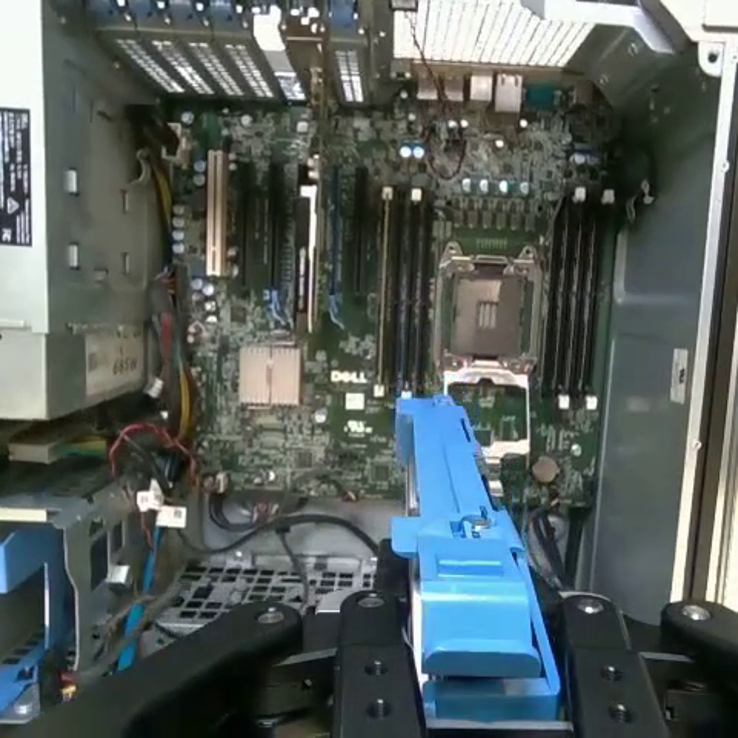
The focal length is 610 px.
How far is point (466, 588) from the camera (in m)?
0.109
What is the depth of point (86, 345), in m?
0.343
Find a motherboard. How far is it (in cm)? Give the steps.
Position in the image: (372, 257)
Opposite edges: (392, 103), (392, 497)
Span in pixels = 497 − 103 = 394 px
Physical span ≈ 29.0 cm
Depth = focal length × physical span ÷ span in pixels = 610 × 29.0 ÷ 394 = 44.9 cm
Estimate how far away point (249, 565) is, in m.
0.487
